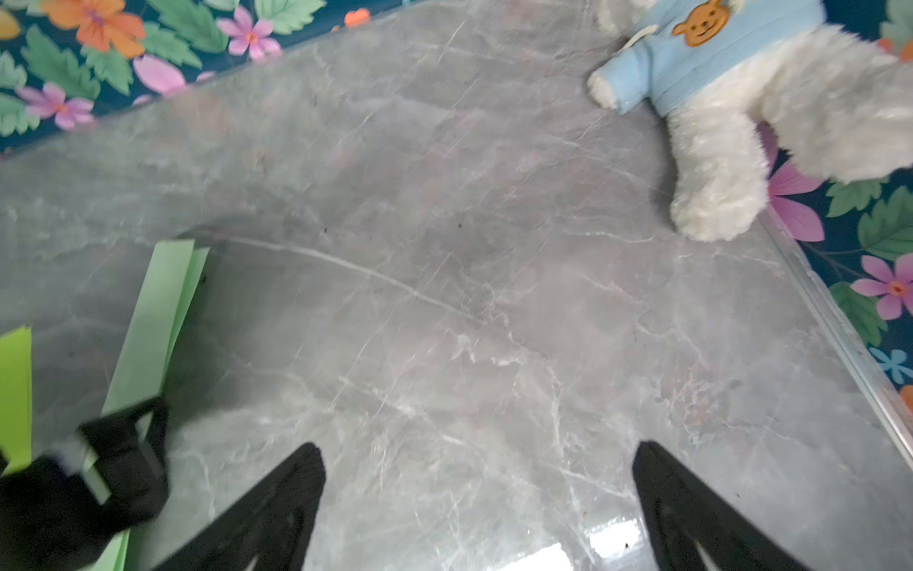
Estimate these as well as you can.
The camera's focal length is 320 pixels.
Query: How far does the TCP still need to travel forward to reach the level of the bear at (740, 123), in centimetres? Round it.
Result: approximately 25 centimetres
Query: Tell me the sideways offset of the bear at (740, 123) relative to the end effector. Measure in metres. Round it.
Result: right: 0.23 metres
